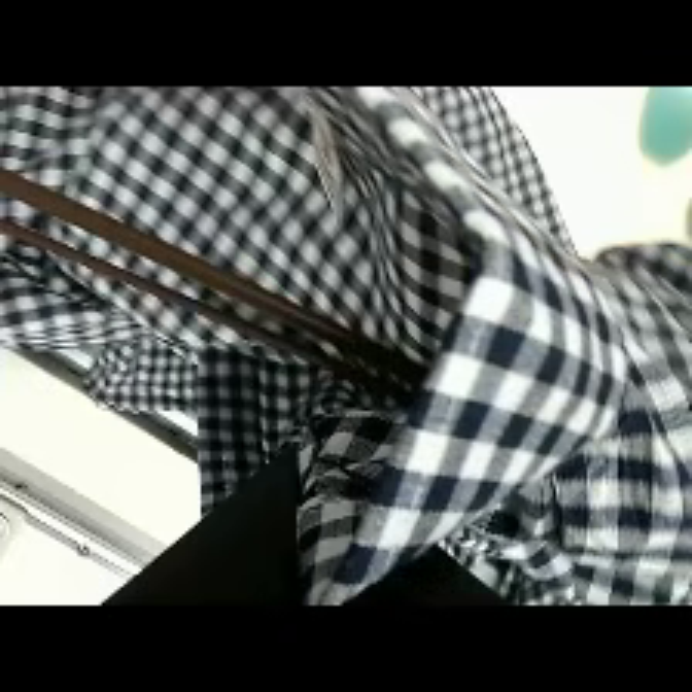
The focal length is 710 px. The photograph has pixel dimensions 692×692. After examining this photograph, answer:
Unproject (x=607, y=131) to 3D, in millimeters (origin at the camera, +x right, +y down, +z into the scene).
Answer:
(167, -138, 387)

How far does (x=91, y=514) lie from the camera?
482mm

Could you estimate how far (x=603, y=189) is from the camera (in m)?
0.40

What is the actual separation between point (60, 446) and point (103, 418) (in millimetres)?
37

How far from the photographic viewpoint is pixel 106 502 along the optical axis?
479 mm

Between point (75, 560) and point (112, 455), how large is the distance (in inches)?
3.34

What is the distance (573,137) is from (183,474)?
0.31 meters

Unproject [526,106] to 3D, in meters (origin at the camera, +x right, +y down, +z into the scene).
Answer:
(0.123, -0.151, 0.385)

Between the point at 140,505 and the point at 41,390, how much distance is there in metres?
0.10

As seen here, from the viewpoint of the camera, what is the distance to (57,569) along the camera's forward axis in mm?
494

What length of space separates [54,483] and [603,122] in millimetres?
402

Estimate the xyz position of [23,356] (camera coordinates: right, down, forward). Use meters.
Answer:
(-0.177, -0.017, 0.453)

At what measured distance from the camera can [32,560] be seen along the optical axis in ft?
1.62

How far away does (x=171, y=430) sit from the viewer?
462mm

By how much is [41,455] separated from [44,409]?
0.03 m

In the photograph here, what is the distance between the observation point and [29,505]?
1.579 ft

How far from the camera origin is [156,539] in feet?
1.58

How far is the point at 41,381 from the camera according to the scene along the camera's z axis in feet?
1.50
